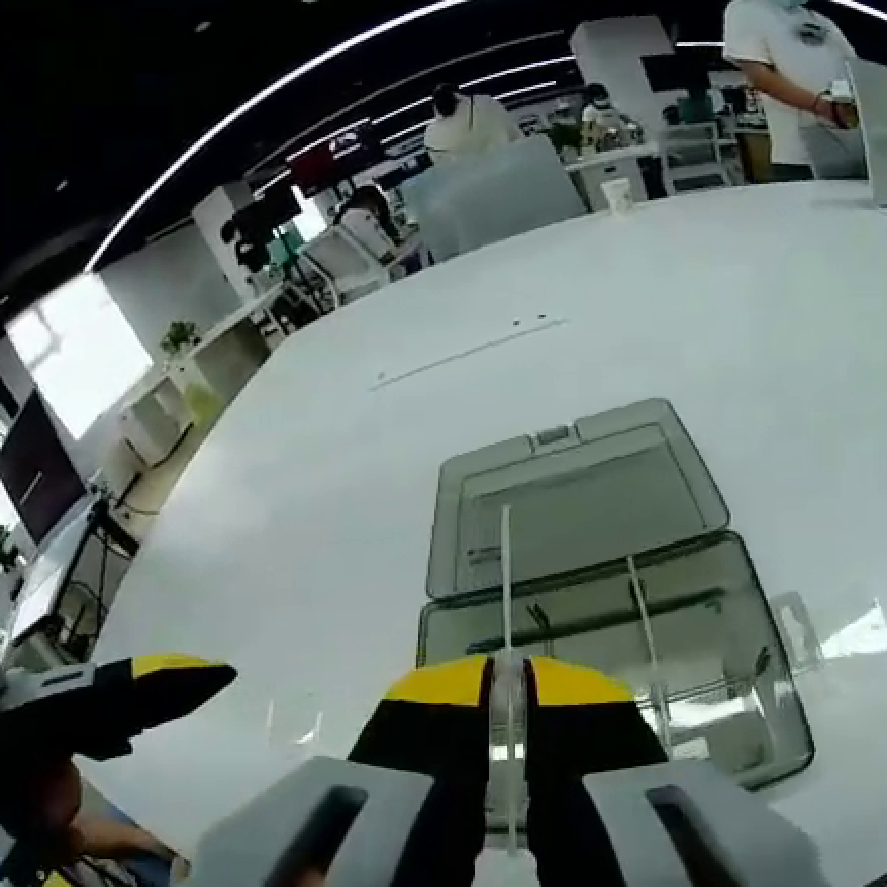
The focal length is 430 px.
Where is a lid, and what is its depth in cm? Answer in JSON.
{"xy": [613, 485], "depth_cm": 25.9}
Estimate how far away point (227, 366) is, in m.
3.390
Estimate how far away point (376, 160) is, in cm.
222.3
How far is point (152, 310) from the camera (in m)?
3.767
